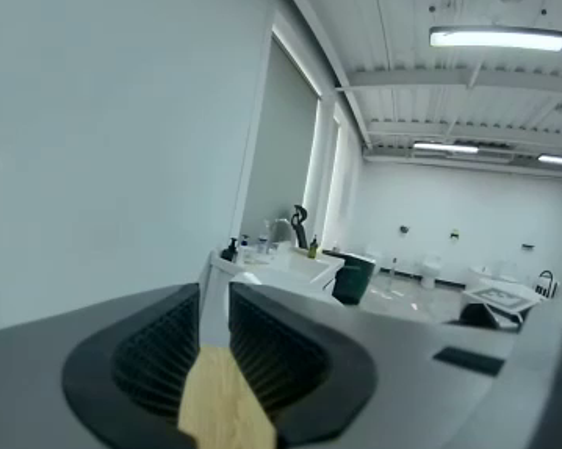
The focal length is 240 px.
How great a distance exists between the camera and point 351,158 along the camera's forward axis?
3.532 meters

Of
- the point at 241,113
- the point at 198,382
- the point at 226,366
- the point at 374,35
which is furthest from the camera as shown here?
the point at 374,35

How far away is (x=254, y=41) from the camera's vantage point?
3.413ft

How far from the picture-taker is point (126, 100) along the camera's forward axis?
0.568 metres

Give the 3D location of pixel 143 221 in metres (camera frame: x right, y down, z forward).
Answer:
(-0.483, 0.005, 0.753)

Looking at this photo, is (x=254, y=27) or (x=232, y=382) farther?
(x=254, y=27)

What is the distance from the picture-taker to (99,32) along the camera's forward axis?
40.9cm

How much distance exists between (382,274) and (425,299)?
36.88 inches

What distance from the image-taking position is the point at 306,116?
200.3cm

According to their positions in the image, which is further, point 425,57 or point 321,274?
point 425,57

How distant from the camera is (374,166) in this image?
14.294ft

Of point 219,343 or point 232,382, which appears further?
point 219,343

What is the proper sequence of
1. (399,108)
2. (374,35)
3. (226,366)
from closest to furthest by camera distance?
(226,366) → (374,35) → (399,108)

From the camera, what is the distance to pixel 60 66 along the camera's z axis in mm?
359

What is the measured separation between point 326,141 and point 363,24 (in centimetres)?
112.9

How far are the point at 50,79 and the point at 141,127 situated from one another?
0.327 metres

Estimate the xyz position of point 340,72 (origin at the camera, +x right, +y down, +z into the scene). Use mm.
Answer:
(628, -1382, 1977)

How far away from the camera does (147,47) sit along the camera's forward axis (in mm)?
566

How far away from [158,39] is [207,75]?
268mm

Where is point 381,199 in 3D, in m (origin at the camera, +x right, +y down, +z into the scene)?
(1.835, -0.408, 4.370)

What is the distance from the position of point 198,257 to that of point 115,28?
38.35 inches

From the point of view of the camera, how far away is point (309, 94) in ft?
6.543

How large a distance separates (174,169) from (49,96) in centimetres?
50.5
